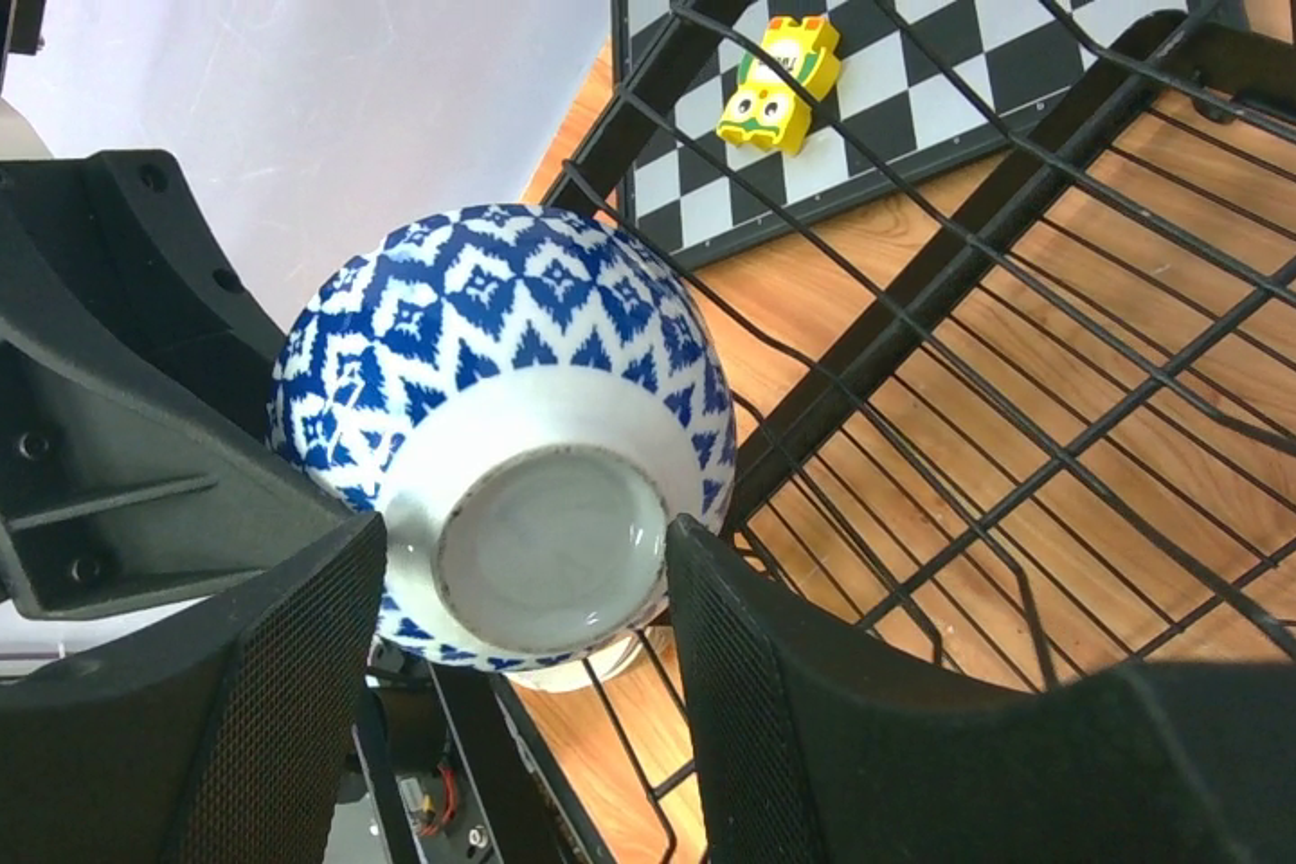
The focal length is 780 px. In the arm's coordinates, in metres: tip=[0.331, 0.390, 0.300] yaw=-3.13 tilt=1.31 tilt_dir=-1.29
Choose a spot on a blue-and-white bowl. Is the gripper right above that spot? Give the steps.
Blue-and-white bowl: pixel (501, 405)
Spot straight below the gripper: (523, 529)
Error right in the picture ~ 0.005 m (as if seen from straight overhead; perspective puts the point's pixel left of the landing spot)
Error up in the picture ~ 0.021 m
Picture right, in the arm's axes = (cos(yaw), sin(yaw)) = (cos(-3.13), sin(-3.13)) = (-1.000, -0.012)
Picture up, in the arm's axes = (-sin(yaw), cos(yaw)) = (0.012, -1.000)
Move = error right * picture right + error up * picture up = 0.005 * (-1.000, -0.012) + 0.021 * (0.012, -1.000) = (-0.005, -0.021) m
Target = tip + move = (0.331, 0.390) + (-0.005, -0.021) = (0.326, 0.369) m
Distance to move = sqrt((-0.005)**2 + (-0.021)**2) = 0.022 m
Lined up (within 0.02 m)? 0.022 >= 0.02, so no
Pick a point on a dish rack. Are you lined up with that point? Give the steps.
Dish rack: pixel (945, 423)
Spot straight below the gripper: (523, 529)
Error right in the picture ~ -0.005 m (as if seen from straight overhead; perspective puts the point's pixel right of the landing spot)
Error up in the picture ~ 0.090 m
Picture right, in the arm's axes = (cos(yaw), sin(yaw)) = (cos(-3.13), sin(-3.13)) = (-1.000, -0.012)
Picture up, in the arm's axes = (-sin(yaw), cos(yaw)) = (0.012, -1.000)
Move = error right * picture right + error up * picture up = -0.005 * (-1.000, -0.012) + 0.090 * (0.012, -1.000) = (0.006, -0.090) m
Target = tip + move = (0.331, 0.390) + (0.006, -0.090) = (0.337, 0.300) m
Distance to move = sqrt(0.006**2 + (-0.090)**2) = 0.090 m
Lined up (within 0.02 m)? 0.090 >= 0.02, so no
